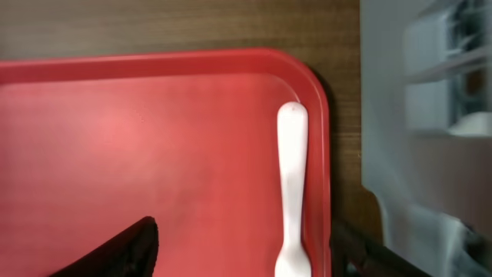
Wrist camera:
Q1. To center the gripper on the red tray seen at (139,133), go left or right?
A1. left

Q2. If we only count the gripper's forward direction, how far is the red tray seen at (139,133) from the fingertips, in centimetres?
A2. about 11.0cm

